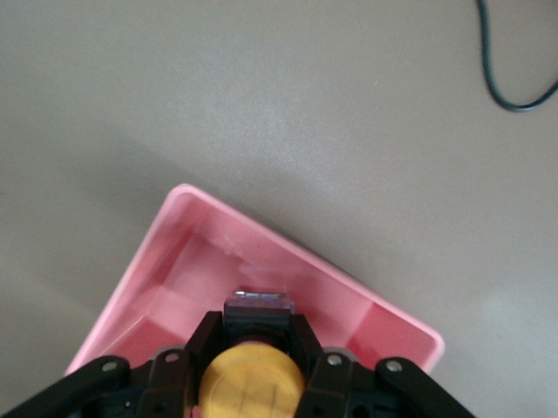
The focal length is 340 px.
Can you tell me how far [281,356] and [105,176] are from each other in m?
0.160

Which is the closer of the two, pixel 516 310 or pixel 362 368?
pixel 362 368

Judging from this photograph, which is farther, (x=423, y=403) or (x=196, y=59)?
(x=196, y=59)

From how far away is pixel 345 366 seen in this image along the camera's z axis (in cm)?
11.2

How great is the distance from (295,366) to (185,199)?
8.6 centimetres

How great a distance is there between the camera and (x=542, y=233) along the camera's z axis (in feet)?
0.746

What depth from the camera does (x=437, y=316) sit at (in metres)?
0.230

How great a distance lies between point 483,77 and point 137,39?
0.721ft

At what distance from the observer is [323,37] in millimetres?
209

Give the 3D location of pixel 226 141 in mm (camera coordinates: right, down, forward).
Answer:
(-35, -43, 213)

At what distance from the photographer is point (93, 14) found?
0.663 ft

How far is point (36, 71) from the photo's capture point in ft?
0.669

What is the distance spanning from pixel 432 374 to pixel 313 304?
3.95 inches

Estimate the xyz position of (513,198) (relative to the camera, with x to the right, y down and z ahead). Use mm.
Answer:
(156, -8, 224)

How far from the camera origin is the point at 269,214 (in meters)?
0.218

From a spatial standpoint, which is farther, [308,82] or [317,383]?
[308,82]

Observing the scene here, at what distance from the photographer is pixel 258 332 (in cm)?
14.9

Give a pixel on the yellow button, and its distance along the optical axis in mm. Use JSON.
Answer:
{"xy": [251, 384], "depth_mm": 119}
